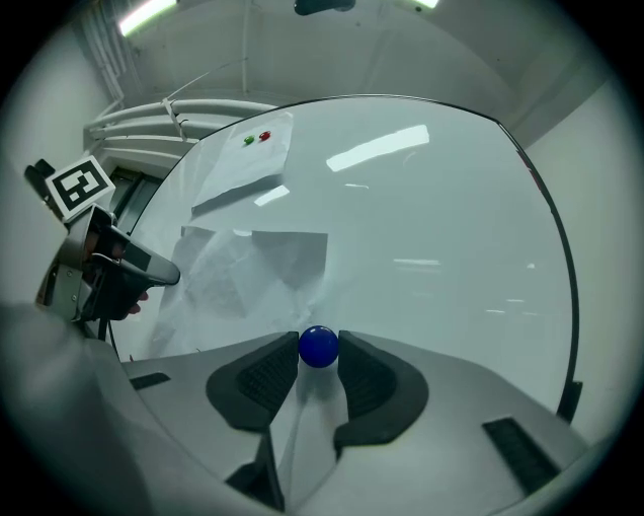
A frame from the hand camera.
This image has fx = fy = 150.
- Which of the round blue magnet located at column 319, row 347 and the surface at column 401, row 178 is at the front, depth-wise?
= round blue magnet located at column 319, row 347
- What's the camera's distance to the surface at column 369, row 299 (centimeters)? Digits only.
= 11.8
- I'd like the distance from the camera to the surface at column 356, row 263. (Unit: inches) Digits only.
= 5.1
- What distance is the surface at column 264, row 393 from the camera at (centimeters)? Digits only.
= 6.4
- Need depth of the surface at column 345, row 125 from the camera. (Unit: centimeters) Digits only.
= 23.4
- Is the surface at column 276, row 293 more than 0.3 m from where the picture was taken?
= no
